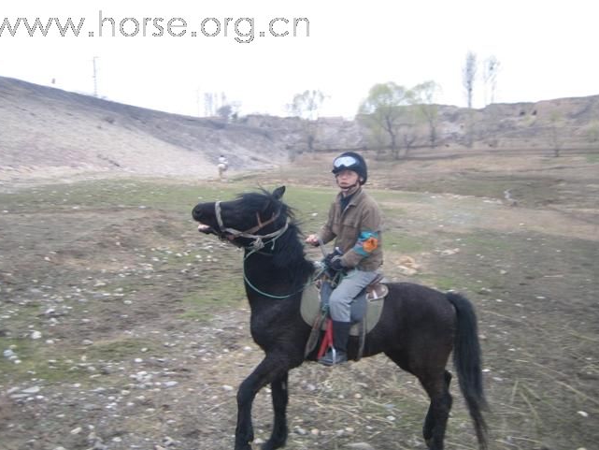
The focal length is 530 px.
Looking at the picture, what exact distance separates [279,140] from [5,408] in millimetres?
64807

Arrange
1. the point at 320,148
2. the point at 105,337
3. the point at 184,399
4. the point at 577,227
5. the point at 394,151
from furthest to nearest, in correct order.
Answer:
the point at 320,148
the point at 394,151
the point at 577,227
the point at 105,337
the point at 184,399

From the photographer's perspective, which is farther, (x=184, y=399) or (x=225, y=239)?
(x=184, y=399)

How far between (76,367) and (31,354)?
67cm

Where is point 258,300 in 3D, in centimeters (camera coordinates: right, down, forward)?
(-34, 64, 446)

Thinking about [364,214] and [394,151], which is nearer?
[364,214]

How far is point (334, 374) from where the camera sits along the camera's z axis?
6039 mm

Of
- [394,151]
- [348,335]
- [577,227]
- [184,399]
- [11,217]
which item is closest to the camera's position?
[348,335]

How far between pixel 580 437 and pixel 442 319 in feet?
5.94

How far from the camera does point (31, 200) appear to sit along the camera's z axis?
1407cm

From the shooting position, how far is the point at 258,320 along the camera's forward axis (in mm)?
4364

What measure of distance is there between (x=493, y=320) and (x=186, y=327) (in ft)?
14.7

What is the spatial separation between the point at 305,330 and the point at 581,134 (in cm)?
5706

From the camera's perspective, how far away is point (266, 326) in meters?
4.33

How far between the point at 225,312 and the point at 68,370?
2549 millimetres

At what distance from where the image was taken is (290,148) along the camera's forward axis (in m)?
66.1

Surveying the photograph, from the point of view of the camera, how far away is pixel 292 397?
5.59m

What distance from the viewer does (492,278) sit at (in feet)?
33.7

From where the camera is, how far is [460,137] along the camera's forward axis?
217ft

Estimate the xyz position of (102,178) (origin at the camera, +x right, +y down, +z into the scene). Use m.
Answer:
(-8.19, -1.94, 22.07)

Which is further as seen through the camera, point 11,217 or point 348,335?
point 11,217

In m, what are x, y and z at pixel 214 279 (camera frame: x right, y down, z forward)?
(-1.53, 0.97, 9.55)

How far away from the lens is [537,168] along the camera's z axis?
34.6 meters
